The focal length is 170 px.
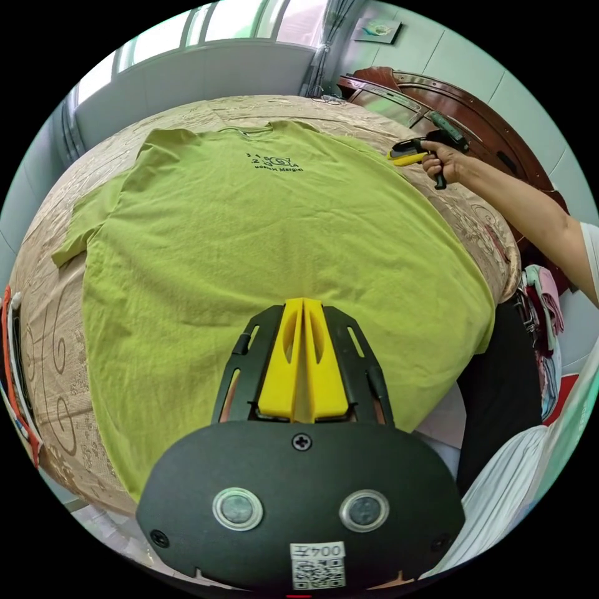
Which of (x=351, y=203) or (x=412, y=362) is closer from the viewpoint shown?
(x=412, y=362)

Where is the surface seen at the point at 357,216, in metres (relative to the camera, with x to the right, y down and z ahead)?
(0.103, -0.167, 0.301)

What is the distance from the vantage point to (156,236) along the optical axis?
0.695 ft

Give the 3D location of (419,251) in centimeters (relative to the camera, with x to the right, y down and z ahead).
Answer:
(23.6, -10.7, 30.0)

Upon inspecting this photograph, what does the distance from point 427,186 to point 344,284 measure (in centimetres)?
73.7

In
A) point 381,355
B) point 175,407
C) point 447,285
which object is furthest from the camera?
point 447,285

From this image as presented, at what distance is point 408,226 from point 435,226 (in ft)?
0.376

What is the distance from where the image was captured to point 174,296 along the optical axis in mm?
188

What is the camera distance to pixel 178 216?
0.763 feet

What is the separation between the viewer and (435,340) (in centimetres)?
22.3

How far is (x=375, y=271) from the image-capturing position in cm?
25.6

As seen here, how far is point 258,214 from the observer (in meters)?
0.258

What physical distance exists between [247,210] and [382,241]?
0.243 m

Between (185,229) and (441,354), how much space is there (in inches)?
17.94

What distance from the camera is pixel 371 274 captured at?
9.90 inches

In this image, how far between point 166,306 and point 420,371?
0.354m

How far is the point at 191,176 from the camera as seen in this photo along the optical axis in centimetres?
27.7

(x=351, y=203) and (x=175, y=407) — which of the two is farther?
(x=351, y=203)

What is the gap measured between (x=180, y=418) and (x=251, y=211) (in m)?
0.308

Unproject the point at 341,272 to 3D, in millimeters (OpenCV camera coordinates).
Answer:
(54, -45, 242)

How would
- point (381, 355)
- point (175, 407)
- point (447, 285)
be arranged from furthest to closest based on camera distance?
point (447, 285), point (381, 355), point (175, 407)

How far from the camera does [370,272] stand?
253mm

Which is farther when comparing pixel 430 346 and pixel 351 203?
pixel 351 203
